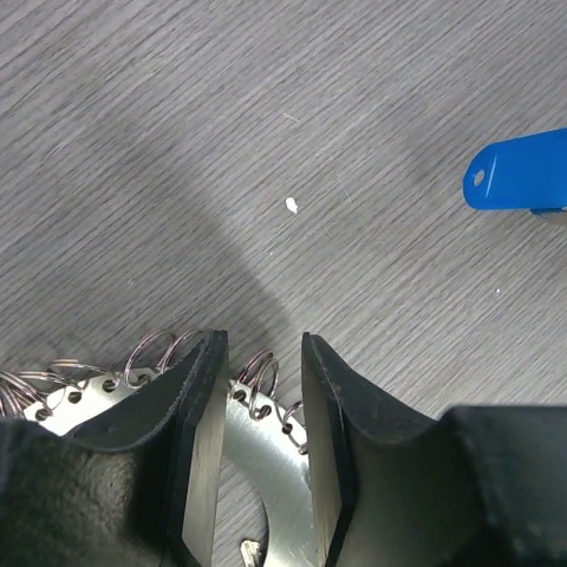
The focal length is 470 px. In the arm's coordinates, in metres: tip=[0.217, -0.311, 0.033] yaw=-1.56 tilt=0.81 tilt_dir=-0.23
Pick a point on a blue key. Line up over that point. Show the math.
Blue key: at (545, 171)
Going straight down, the gripper lands at: (251, 331)
Gap right in the image ≈ 0.070 m
Gap up in the image ≈ 0.051 m
Image right, in the arm's axes = (cos(yaw), sin(yaw)) = (cos(-1.56), sin(-1.56)) = (0.011, -1.000)
Image up, in the arm's axes = (-sin(yaw), cos(yaw)) = (1.000, 0.011)
Move = gap right × image right + gap up × image up = 0.070 × (0.011, -1.000) + 0.051 × (1.000, 0.011) = (0.052, -0.069) m
Goal = tip + move = (0.217, -0.311) + (0.052, -0.069) = (0.269, -0.380) m
Length of the move = √(0.052² + (-0.069)²) = 0.086 m
Already lined up (within 0.02 m)? 0.086 ≥ 0.02, so no
